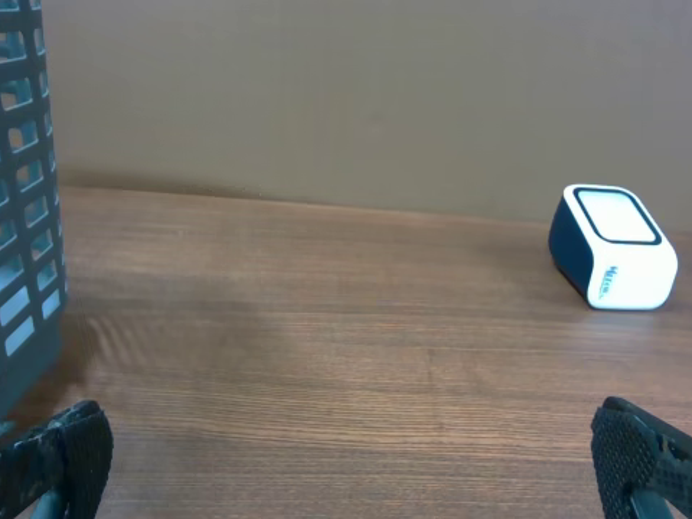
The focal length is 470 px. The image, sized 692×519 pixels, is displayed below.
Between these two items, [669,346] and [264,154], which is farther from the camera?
[264,154]

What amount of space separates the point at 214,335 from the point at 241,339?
0.02 m

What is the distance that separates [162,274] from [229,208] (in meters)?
0.17

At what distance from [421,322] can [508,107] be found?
0.31 metres

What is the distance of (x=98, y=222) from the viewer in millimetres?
532

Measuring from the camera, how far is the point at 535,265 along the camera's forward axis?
526 millimetres

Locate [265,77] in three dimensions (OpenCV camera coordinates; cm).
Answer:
(-9.5, -21.6, 55.7)

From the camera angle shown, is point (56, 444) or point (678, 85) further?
point (678, 85)

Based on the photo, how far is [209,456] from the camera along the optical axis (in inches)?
11.13

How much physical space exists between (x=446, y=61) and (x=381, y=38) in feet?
0.26

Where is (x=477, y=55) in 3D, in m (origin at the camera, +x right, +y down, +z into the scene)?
(0.152, -0.235, 0.536)

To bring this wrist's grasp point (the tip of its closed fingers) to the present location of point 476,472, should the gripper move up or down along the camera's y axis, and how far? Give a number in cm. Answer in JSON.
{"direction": "down", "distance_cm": 9.8}

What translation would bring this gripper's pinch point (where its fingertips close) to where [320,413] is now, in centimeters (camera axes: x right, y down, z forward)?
(-1.8, 7.1, 22.4)

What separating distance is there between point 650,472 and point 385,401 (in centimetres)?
26.8

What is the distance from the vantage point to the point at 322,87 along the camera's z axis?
560 mm

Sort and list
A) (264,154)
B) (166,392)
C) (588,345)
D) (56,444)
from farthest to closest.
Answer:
(264,154) > (588,345) > (166,392) > (56,444)

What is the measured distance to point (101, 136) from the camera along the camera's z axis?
0.60 meters

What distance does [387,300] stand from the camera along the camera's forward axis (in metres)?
0.44

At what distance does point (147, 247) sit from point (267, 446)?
28.6 cm

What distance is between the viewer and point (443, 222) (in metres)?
0.61

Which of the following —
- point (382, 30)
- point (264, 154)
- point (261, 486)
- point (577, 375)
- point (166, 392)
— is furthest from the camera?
point (264, 154)

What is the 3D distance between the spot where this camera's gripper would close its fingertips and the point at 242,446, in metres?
0.22

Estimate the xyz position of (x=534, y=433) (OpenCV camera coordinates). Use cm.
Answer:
(12.9, 11.9, 31.7)

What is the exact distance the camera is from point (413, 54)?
538 mm

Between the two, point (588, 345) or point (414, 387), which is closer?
point (414, 387)

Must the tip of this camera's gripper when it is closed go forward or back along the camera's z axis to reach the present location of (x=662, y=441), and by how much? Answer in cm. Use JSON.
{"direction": "back", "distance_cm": 2.0}

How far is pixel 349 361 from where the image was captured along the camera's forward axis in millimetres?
367
